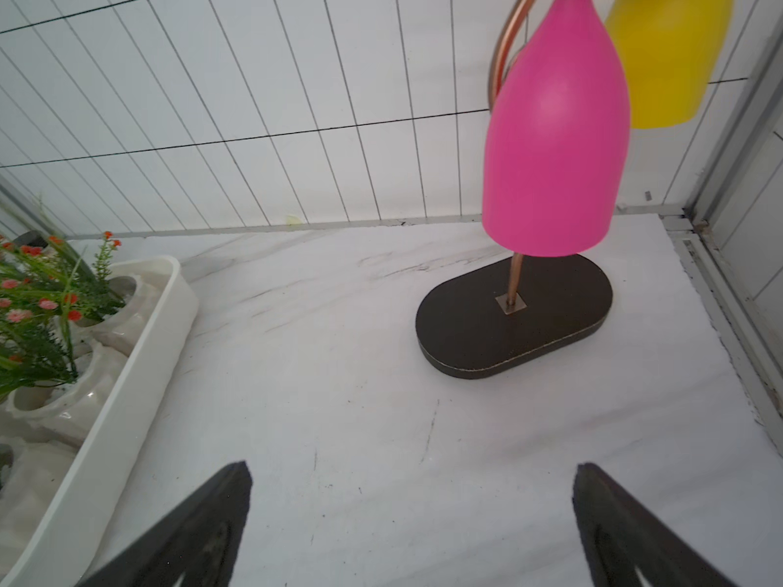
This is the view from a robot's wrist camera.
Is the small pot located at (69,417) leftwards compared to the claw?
Yes

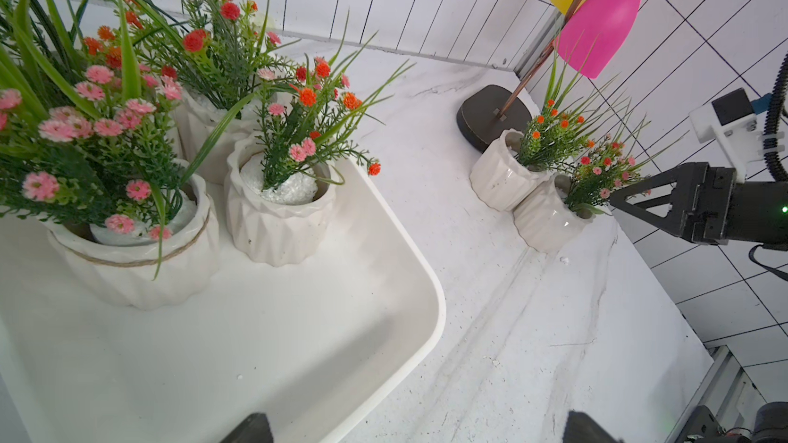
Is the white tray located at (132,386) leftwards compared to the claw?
Yes

